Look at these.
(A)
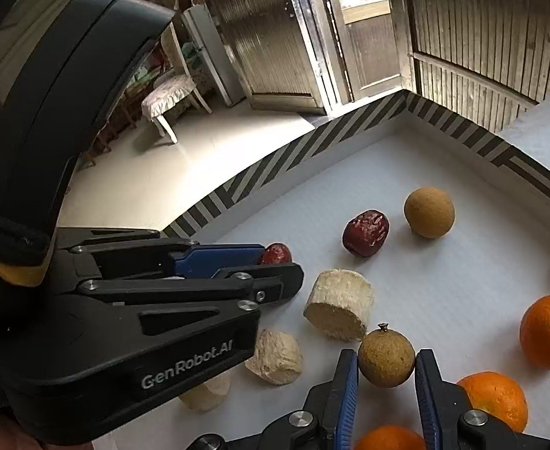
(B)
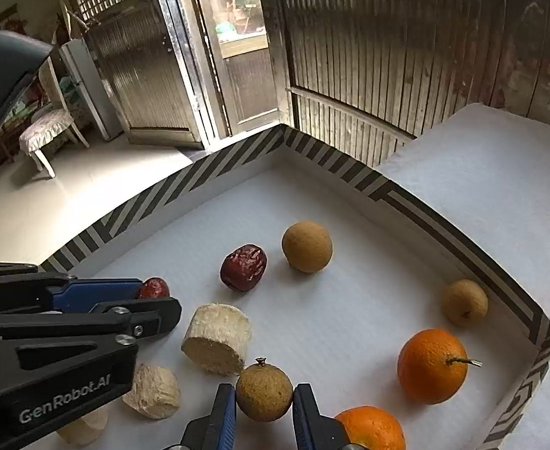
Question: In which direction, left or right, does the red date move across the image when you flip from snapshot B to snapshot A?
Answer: right

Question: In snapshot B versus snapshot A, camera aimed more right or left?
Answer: right

